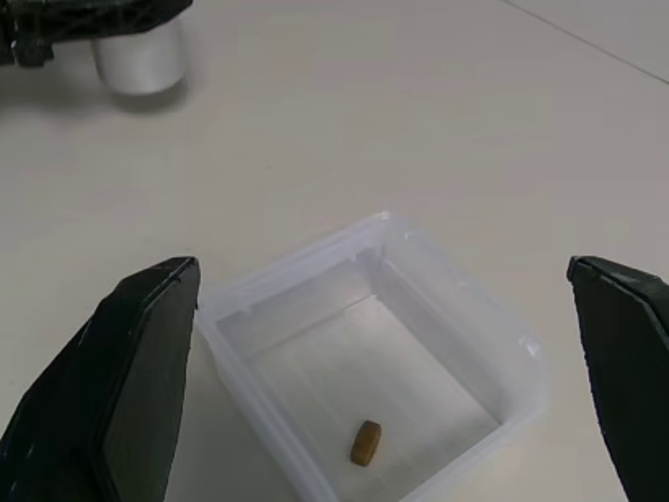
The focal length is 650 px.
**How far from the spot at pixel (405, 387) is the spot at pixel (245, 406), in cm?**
It comes to 6.8 centimeters.

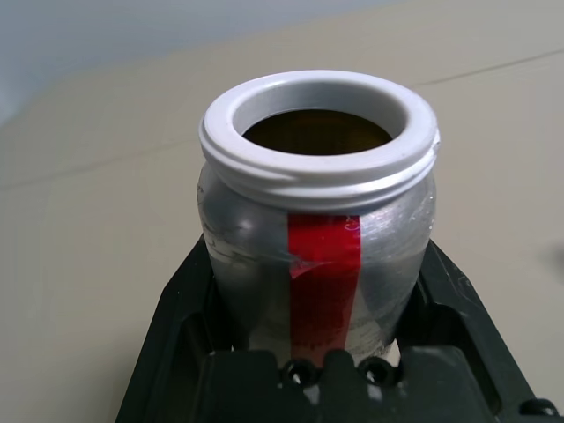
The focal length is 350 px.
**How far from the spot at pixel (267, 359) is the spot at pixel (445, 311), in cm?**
It comes to 4.0 centimeters.

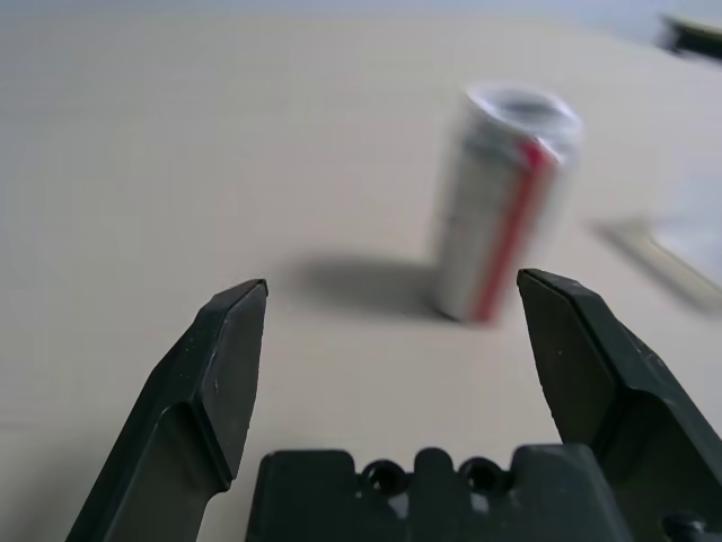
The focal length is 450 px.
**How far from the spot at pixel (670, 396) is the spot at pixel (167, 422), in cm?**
It comes to 8.4 centimeters.

